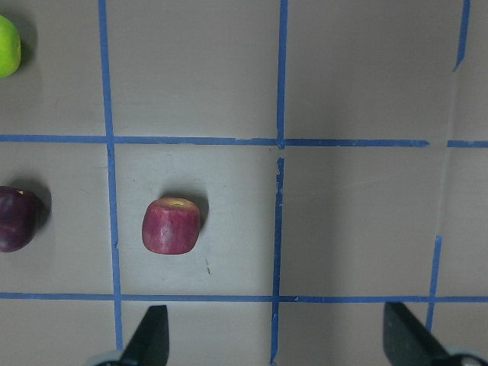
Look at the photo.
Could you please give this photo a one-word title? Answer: Grid
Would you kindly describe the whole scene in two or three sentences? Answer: A pale, flat surface is divided into a grid by strips of blue tape. A red apple-like fruit sits in one cell, with a dark purplish round item and a bright green one at the left edge. Dark gripper fingers are visible along the bottom of the photo.
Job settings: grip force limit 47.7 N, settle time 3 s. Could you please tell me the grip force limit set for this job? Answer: 47.7 N
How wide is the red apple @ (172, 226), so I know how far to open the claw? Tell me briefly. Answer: 73 millimeters, roughly.
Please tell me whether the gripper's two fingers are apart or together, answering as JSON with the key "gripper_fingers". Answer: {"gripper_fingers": "apart"}
